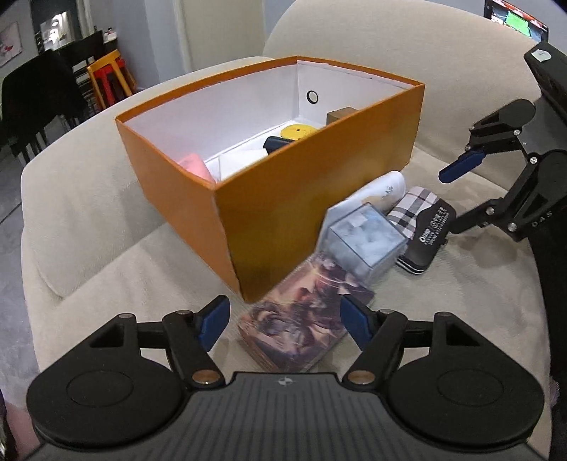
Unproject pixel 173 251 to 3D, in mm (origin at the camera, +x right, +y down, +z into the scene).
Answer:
(-122, 16, 265)

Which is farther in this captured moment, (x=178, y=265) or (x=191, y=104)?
(x=191, y=104)

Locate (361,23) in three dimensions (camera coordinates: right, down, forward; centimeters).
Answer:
(14.9, -43.0, 38.9)

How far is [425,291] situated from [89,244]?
0.387 m

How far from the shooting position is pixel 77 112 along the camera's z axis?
4.281ft

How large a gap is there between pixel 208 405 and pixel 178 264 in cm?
22.1

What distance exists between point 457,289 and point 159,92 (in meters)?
0.558

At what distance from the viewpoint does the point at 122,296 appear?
228mm

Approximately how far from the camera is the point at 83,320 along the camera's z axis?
0.690 ft

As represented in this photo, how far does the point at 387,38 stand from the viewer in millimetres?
373

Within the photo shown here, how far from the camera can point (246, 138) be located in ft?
1.259

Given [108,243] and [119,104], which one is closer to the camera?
[108,243]

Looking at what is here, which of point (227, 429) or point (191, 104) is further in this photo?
point (191, 104)

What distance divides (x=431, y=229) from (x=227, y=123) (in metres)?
0.301

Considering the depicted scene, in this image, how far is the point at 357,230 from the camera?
0.658ft

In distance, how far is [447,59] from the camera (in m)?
0.323

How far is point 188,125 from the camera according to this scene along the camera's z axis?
0.316 meters

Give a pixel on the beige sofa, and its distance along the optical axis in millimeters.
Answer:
(89, 213), 272 millimeters
